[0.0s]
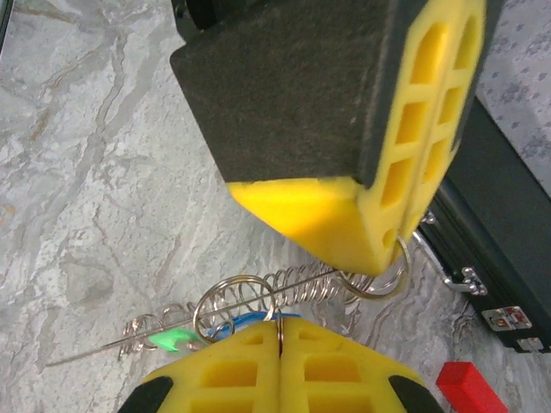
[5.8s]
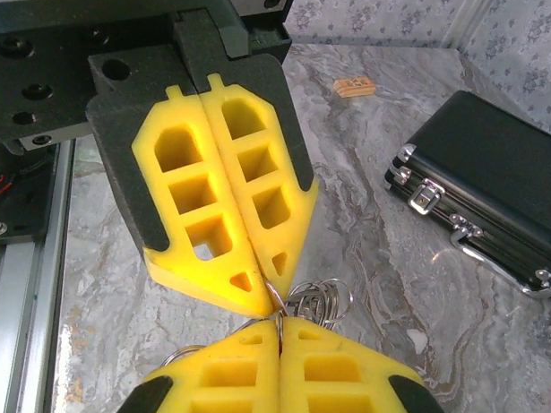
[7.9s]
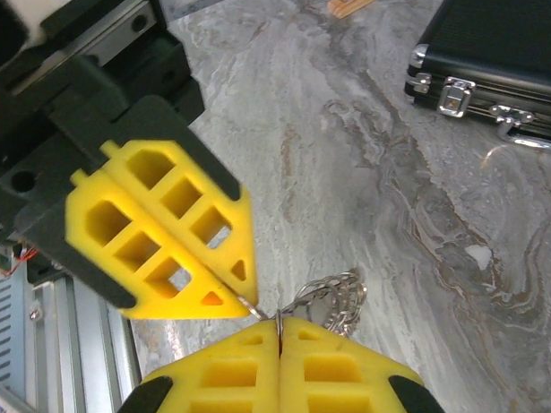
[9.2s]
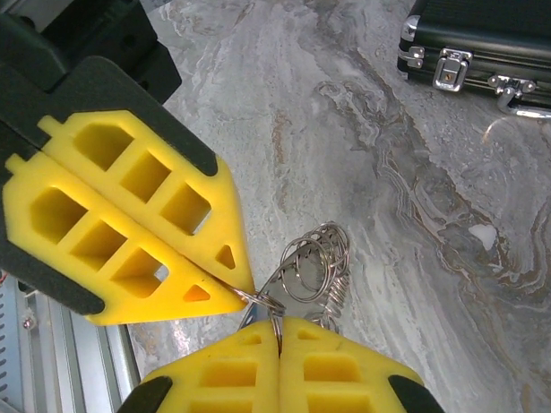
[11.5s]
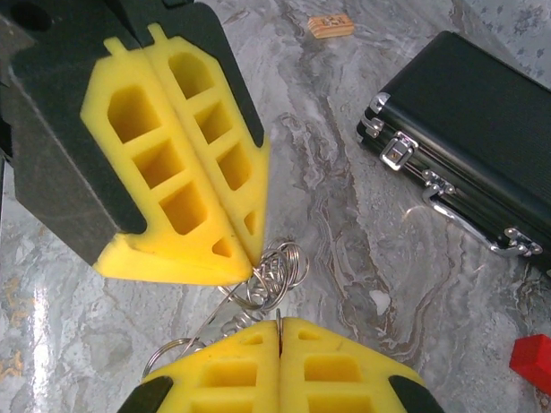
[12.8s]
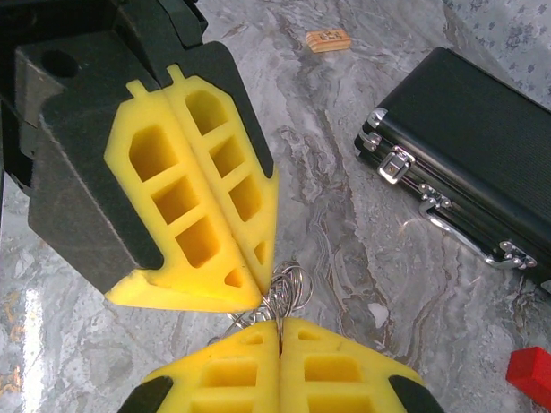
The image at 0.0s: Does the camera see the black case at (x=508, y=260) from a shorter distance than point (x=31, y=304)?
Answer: No
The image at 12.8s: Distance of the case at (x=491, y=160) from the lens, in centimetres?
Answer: 34.4 centimetres, roughly.
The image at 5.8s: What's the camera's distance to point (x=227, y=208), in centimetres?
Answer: 9.0 centimetres or so.
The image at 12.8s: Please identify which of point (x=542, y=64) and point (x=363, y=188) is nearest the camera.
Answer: Point (x=363, y=188).
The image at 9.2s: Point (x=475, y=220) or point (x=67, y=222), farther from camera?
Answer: Point (x=475, y=220) is deeper.
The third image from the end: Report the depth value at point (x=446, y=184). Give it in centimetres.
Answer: It's 29.9 centimetres away.
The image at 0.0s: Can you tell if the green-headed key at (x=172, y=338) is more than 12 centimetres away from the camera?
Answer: Yes
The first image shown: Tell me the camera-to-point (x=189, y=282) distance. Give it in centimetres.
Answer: Looks like 26.2 centimetres.
